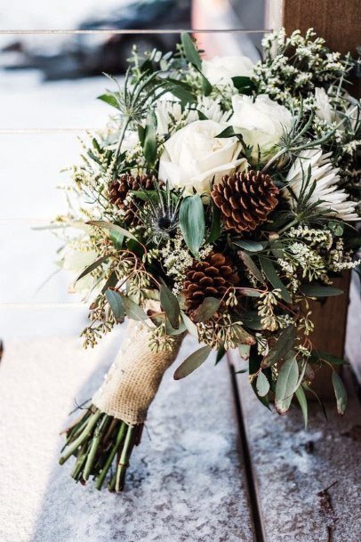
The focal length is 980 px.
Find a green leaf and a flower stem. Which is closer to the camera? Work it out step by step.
Green leaf: pixel (192, 222), depth ≈ 95.8 cm
Flower stem: pixel (111, 456), depth ≈ 116.4 cm
Depths: 95.8 < 116.4
Closer: green leaf
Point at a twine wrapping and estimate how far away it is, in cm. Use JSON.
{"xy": [134, 376], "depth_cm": 113.5}
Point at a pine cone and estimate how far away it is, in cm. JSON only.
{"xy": [244, 199], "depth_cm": 96.0}
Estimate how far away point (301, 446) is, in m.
1.227
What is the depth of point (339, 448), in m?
1.220
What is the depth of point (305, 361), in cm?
103.1
